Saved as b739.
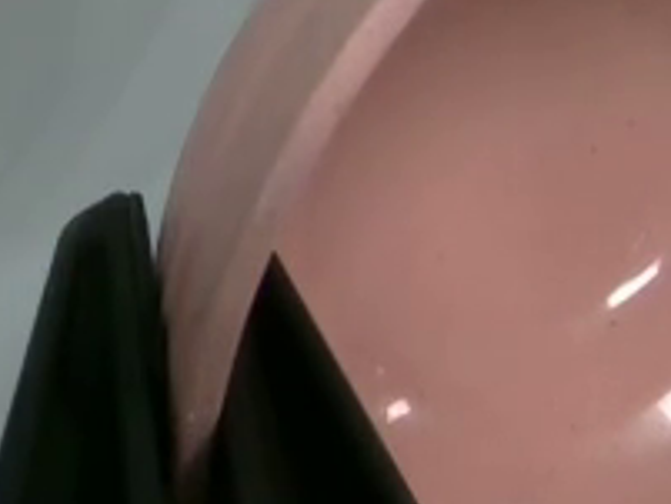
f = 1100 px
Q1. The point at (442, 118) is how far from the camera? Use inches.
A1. roughly 6.2 inches

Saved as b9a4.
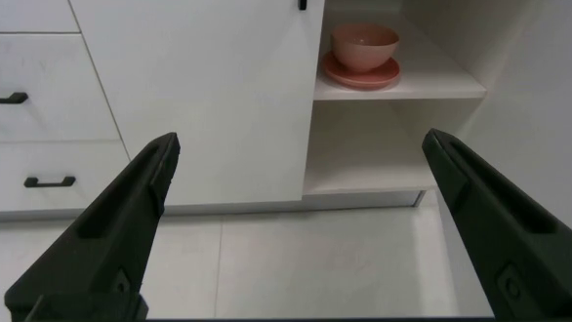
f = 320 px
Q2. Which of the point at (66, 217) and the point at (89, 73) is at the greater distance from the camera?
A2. the point at (66, 217)

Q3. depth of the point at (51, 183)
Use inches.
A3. roughly 28.2 inches

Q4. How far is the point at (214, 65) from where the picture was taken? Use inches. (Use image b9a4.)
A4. roughly 22.4 inches

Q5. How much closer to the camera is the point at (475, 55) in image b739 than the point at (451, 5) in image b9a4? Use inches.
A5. 24.8 inches

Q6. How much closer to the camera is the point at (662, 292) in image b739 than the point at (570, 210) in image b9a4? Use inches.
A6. 14.2 inches

